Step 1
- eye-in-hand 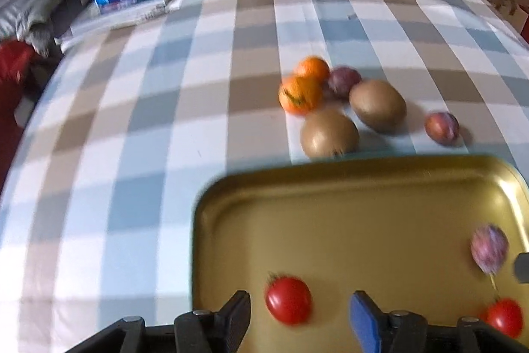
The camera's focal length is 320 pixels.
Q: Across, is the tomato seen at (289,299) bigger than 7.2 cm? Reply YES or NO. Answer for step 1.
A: NO
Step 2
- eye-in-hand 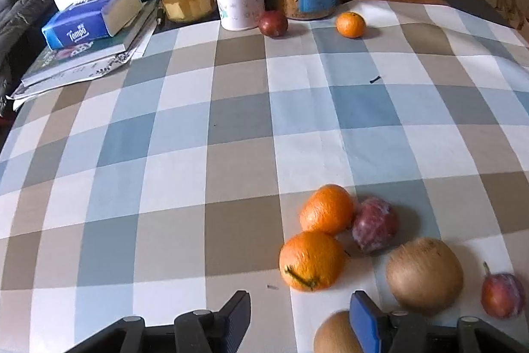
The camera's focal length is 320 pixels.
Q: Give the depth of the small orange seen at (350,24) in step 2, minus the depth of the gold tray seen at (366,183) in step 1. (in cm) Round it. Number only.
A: 6
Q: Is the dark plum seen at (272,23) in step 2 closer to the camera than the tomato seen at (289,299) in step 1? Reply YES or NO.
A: NO
